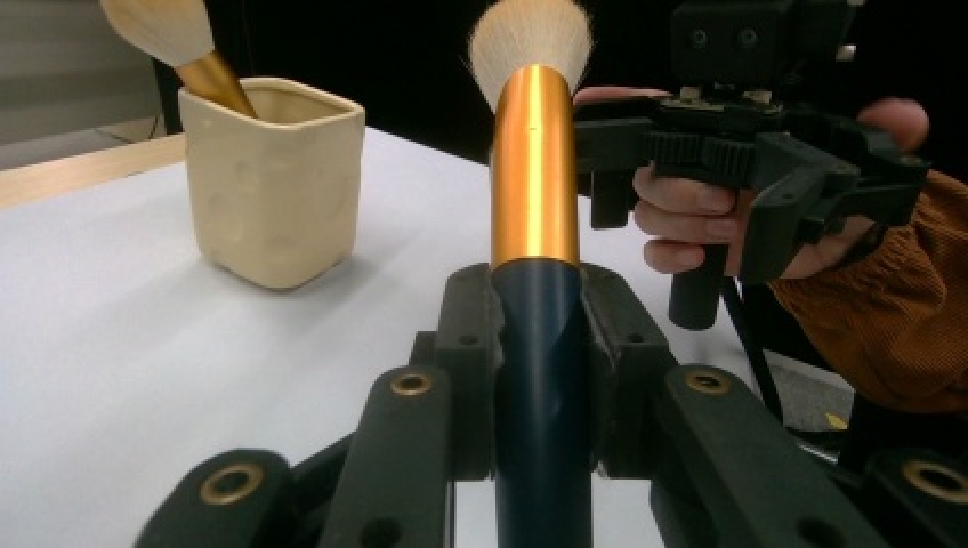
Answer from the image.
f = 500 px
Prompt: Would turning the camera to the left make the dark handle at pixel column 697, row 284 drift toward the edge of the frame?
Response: yes

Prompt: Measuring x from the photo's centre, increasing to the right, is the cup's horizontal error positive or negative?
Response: negative

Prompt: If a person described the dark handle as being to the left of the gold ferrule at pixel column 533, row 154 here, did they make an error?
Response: yes

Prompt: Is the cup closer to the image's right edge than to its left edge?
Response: no

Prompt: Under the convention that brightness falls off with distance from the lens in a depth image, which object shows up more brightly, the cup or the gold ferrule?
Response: the gold ferrule

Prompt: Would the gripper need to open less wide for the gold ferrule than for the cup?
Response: yes

